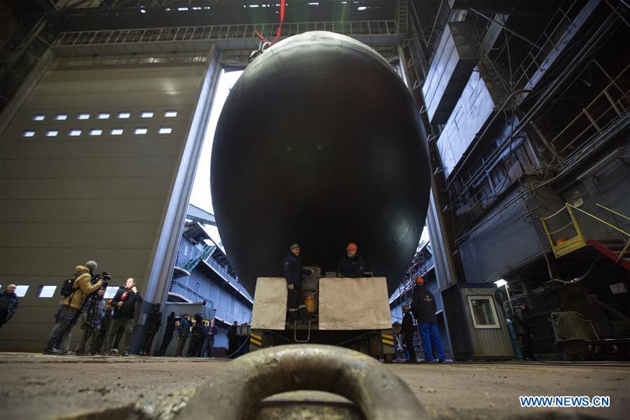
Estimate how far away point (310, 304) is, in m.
3.02
